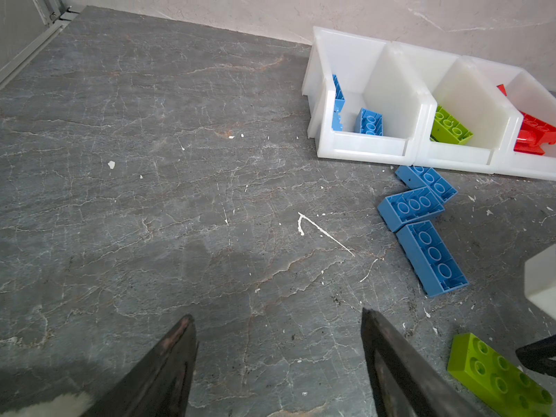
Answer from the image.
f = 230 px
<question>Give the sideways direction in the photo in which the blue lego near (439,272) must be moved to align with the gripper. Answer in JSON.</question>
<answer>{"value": "left"}</answer>
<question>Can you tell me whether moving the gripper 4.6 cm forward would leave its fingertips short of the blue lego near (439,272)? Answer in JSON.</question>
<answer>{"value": true}</answer>
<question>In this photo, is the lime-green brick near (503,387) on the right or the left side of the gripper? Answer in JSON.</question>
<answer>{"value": "right"}</answer>
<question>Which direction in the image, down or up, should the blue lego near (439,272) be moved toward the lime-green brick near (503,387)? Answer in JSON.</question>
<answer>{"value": "down"}</answer>
